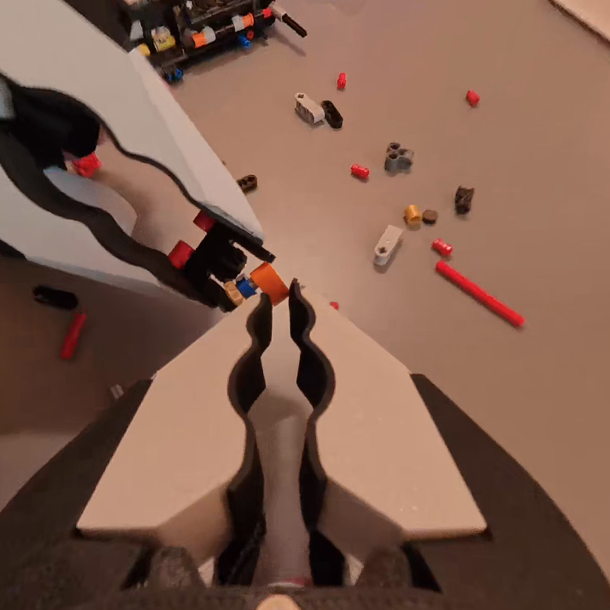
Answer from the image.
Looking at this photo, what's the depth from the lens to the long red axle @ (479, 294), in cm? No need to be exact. 20
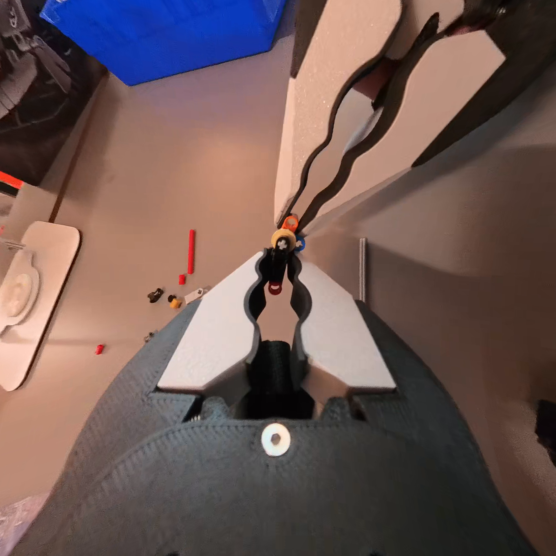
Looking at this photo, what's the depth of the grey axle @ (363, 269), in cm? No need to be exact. 17
